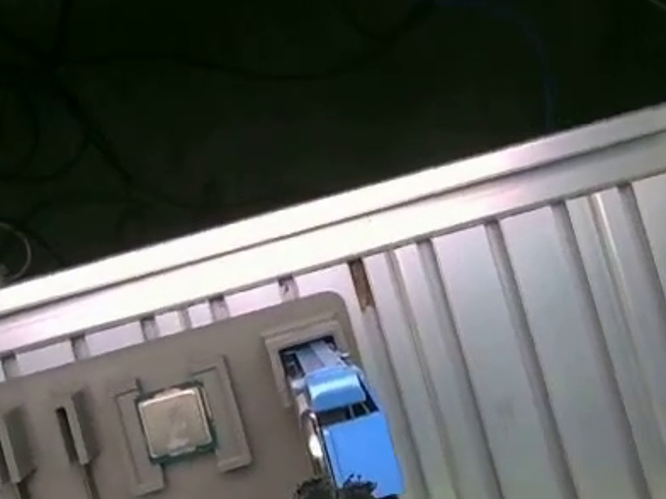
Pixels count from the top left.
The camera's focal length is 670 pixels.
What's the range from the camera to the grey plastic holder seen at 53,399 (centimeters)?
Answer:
33.0 cm, roughly.
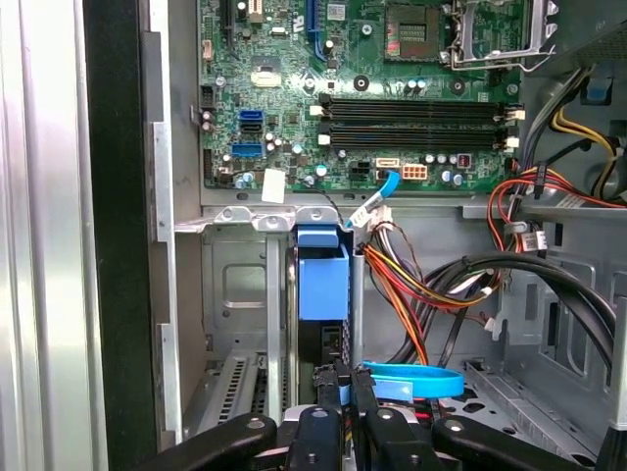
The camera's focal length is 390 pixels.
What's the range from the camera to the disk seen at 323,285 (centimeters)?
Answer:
16.6 cm, roughly.
